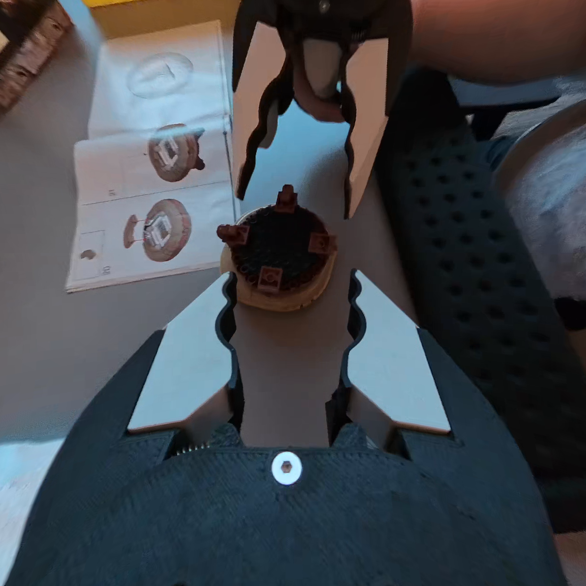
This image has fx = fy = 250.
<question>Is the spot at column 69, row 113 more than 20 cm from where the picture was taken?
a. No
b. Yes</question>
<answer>b</answer>
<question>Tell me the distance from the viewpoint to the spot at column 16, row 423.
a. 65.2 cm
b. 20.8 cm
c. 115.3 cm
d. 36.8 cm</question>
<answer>b</answer>
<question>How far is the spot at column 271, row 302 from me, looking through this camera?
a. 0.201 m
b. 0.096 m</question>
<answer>a</answer>
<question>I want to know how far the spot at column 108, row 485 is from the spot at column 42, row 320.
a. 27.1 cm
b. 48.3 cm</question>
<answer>a</answer>
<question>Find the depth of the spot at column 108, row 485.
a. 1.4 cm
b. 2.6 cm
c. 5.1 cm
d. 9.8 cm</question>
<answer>c</answer>
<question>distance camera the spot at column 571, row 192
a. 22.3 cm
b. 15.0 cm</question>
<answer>a</answer>
